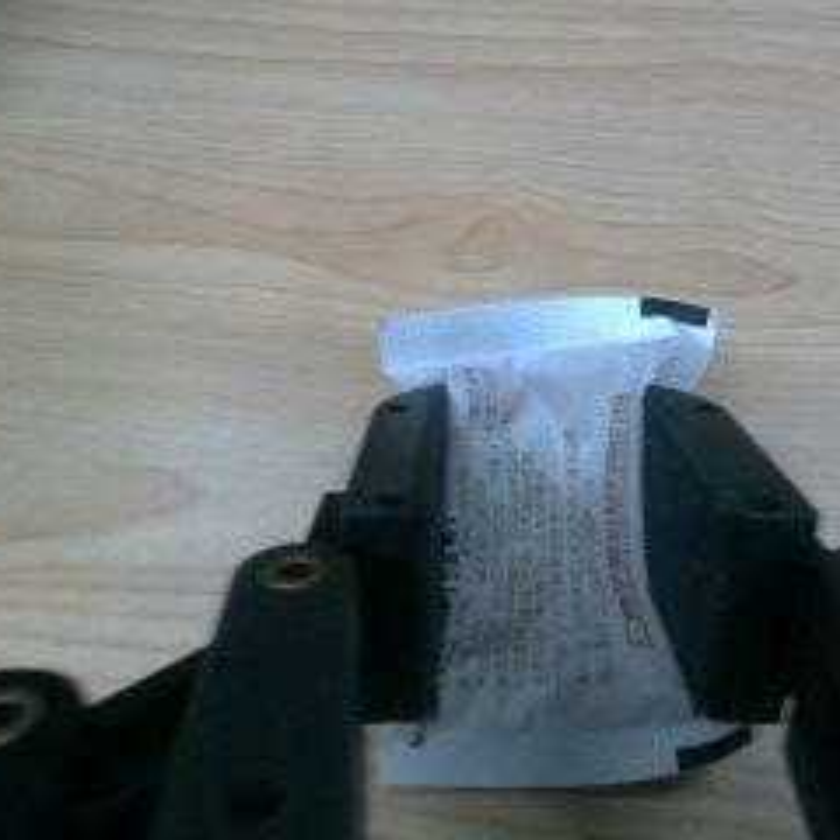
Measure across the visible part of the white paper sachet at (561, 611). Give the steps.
Actual span ≈ 5.9 cm
Endpoints: (561, 302), (561, 785)
Span in the image = 785 − 302 = 483 px
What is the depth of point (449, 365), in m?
0.102
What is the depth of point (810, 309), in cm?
13.7
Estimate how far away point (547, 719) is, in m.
0.081
